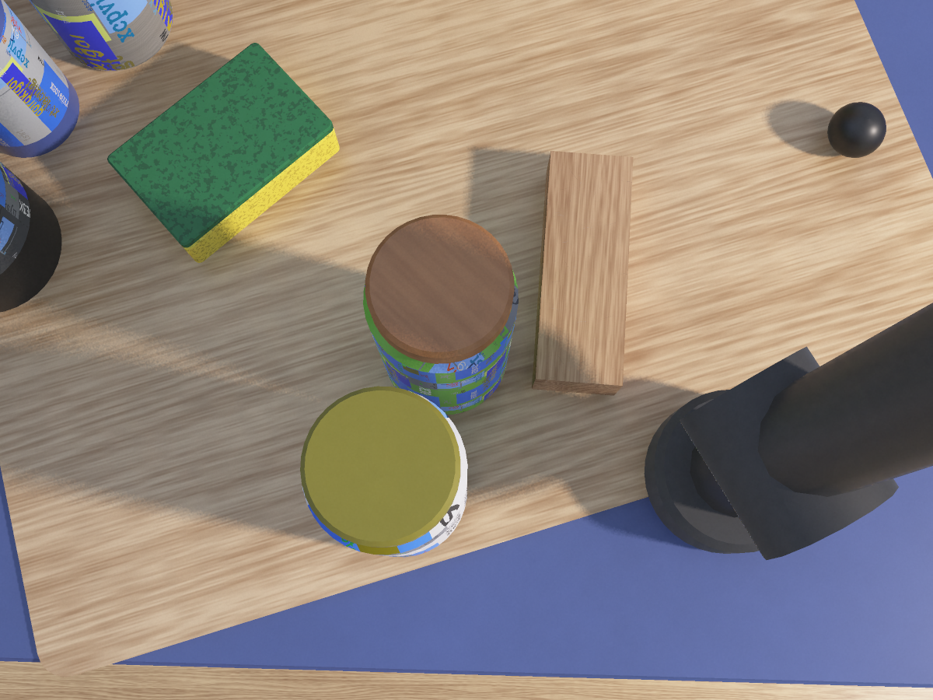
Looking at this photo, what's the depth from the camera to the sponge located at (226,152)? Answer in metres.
approximately 0.510 m
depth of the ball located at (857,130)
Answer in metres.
approximately 0.518 m
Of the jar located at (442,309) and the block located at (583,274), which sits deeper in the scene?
the block
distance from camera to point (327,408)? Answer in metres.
approximately 0.374 m
